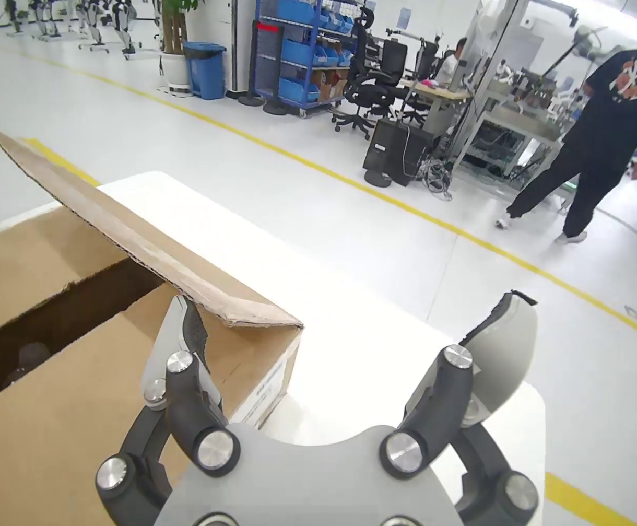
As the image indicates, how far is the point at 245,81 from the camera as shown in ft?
9.703

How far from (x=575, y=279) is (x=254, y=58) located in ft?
12.010

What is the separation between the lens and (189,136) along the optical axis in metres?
2.161

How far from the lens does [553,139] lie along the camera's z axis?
2155mm

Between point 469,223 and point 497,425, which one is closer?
point 497,425

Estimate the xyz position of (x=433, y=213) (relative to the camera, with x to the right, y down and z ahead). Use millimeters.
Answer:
(889, -365, 1981)

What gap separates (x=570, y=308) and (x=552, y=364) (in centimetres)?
55.9

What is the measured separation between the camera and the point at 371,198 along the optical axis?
1.974 metres

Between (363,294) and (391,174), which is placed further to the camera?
(391,174)

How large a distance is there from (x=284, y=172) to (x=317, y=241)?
82.2 centimetres

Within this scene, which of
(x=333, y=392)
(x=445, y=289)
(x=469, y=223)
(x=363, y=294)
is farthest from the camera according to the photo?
(x=469, y=223)

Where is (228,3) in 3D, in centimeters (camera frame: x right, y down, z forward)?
(-89.9, -261.0, 234.1)

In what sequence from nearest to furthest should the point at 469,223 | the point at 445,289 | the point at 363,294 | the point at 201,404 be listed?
the point at 201,404, the point at 363,294, the point at 445,289, the point at 469,223

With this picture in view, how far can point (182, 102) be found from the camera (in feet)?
8.764

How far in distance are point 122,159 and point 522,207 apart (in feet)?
10.206

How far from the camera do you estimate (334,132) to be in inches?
111.53

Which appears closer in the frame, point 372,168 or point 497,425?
point 497,425

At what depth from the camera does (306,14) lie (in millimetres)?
2306

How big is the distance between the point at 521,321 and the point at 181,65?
12.673 feet

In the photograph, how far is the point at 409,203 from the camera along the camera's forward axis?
2021 millimetres

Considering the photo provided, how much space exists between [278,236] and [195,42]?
2933mm

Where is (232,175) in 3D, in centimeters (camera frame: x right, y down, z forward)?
(-65.0, -62.7, 184.2)

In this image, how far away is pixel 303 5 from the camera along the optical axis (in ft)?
7.466
